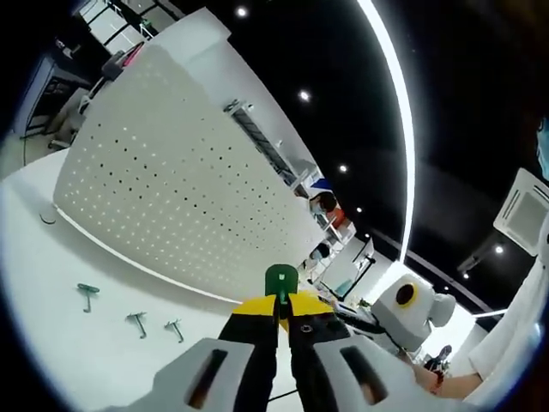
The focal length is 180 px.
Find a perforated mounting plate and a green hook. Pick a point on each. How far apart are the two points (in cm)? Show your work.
Perforated mounting plate: at (171, 197), depth ≈ 30.0 cm
Green hook: at (280, 281), depth ≈ 12.6 cm
Offset across the image ≈ 21.7 cm
Depth offset = 30.0 − 12.6 = 17.4 cm
Total distance = √(offset across the image² + depth offset²) = √(21.7² + 17.4²) = 27.8 cm
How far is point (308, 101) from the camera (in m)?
2.668
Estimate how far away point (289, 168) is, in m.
2.860
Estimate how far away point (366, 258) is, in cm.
212.5
